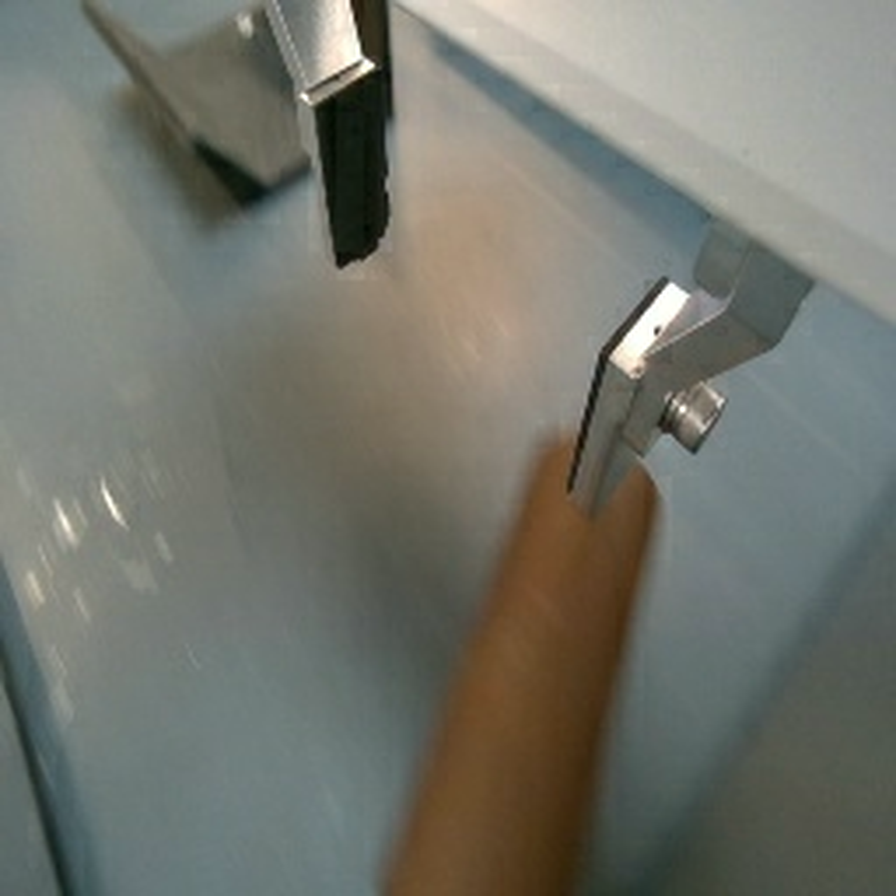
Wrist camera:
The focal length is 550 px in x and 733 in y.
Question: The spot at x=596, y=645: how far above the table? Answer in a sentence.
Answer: Its height is 1.5 inches.

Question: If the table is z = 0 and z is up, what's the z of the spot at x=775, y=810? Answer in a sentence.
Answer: Its height is 0.8 inches.

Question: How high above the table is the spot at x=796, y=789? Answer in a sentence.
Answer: Its height is 0.8 inches.

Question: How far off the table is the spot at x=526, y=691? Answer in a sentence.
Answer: Its height is 1.6 inches.

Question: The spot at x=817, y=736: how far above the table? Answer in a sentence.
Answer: It's 0.8 inches up.

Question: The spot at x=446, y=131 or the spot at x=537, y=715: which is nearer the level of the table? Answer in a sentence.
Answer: The spot at x=446, y=131 is lower.

